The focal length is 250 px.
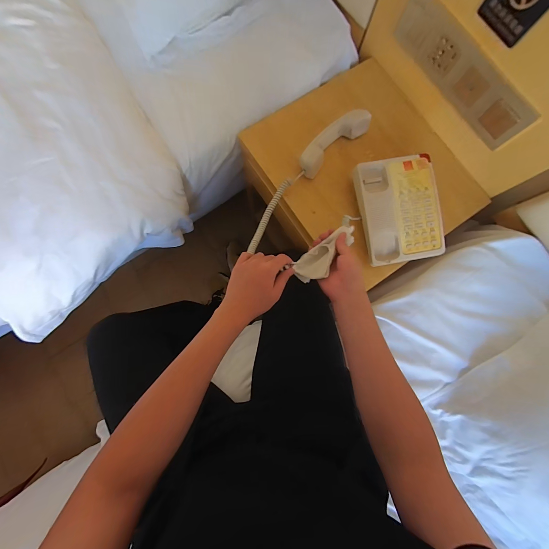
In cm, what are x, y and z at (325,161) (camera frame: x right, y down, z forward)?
(12.6, -27.9, 62.0)

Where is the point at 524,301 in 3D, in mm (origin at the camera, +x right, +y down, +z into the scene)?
(547, 60, 548)

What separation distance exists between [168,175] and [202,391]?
0.494m

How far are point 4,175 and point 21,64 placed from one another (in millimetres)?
263

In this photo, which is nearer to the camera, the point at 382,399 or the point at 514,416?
the point at 382,399

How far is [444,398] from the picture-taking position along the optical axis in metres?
0.525

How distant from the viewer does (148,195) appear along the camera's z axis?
22.87 inches

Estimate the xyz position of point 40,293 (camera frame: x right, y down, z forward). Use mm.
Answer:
(-531, 42, 570)

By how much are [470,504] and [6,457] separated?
5.559 feet

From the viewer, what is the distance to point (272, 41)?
63.2cm

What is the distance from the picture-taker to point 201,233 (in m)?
1.163

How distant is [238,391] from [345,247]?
399 millimetres

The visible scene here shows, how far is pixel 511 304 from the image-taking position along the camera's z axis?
54.3cm

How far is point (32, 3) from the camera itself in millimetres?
553

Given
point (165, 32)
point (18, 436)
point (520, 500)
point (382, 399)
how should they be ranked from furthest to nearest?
point (18, 436) → point (165, 32) → point (520, 500) → point (382, 399)

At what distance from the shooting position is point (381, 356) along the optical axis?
14.79 inches

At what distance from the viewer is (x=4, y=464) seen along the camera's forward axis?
3.561 ft

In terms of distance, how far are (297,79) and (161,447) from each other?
31.49 inches

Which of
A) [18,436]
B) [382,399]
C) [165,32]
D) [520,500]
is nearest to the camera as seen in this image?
[382,399]

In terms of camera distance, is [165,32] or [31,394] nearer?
[165,32]

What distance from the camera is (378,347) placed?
0.380 meters

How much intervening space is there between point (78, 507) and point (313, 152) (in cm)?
66.4
